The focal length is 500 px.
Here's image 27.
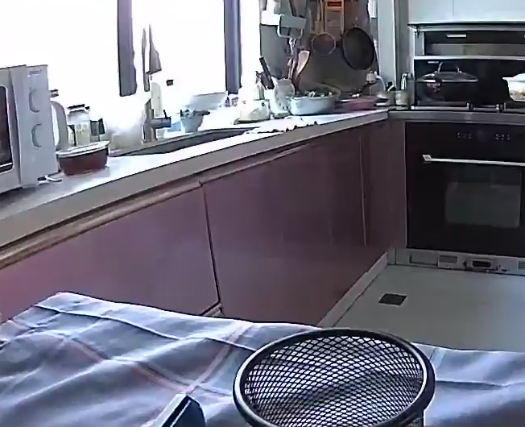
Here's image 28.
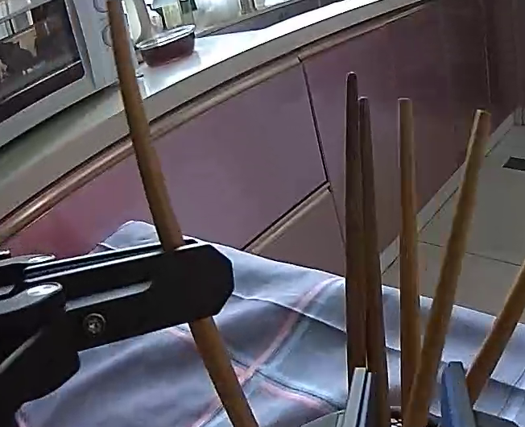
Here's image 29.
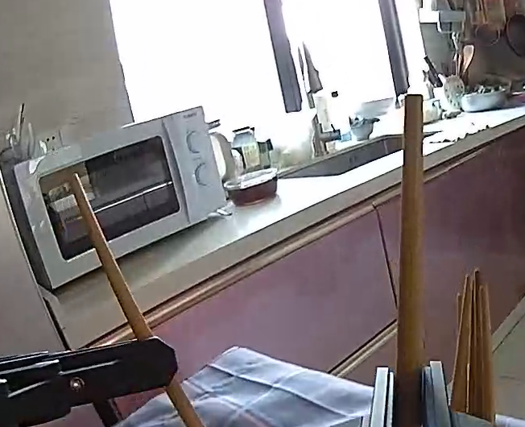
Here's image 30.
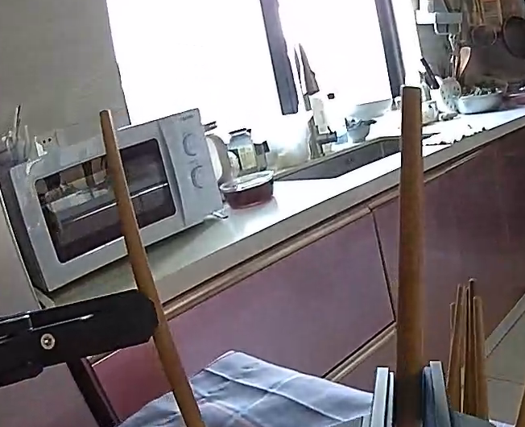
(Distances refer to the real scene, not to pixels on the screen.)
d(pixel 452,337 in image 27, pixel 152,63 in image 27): 1.42m
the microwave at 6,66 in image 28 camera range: 0.79m
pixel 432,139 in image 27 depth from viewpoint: 2.21m
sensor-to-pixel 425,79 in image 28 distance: 1.44m
